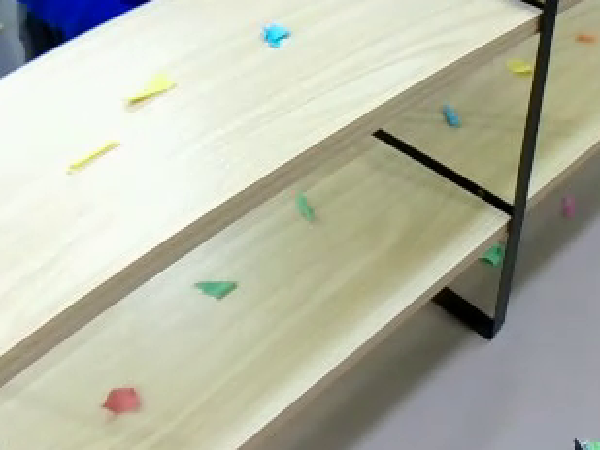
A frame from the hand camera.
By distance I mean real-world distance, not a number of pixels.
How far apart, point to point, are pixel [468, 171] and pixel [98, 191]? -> 349 millimeters
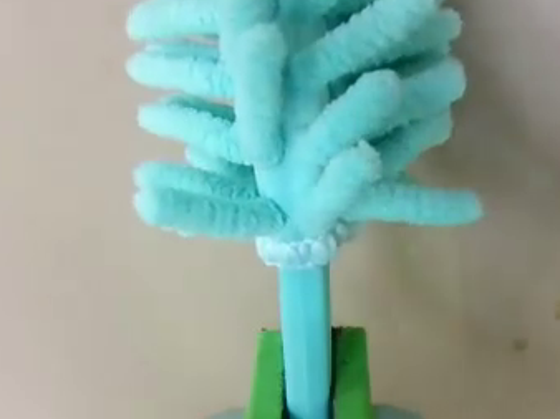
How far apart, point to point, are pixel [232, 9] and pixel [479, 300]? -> 140 millimeters
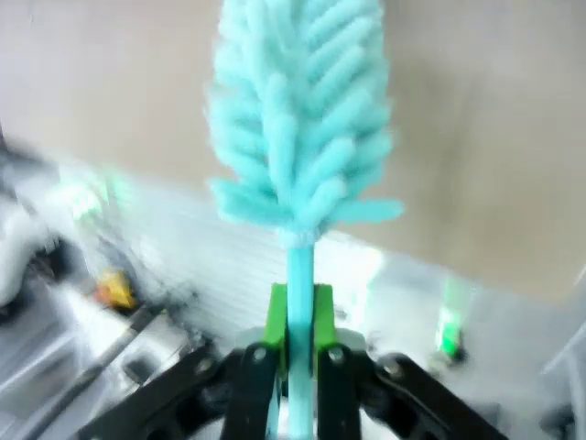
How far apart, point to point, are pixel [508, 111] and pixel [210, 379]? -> 289 millimeters
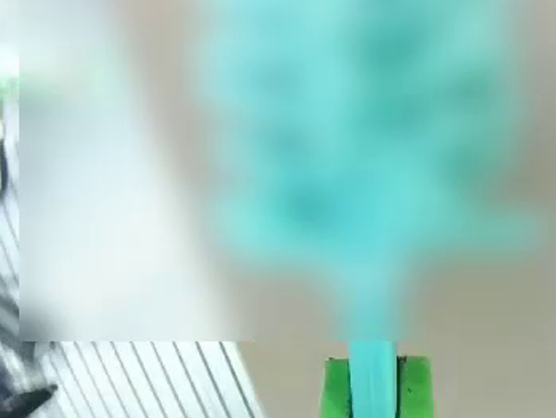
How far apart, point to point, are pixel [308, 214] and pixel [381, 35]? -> 35 millimeters
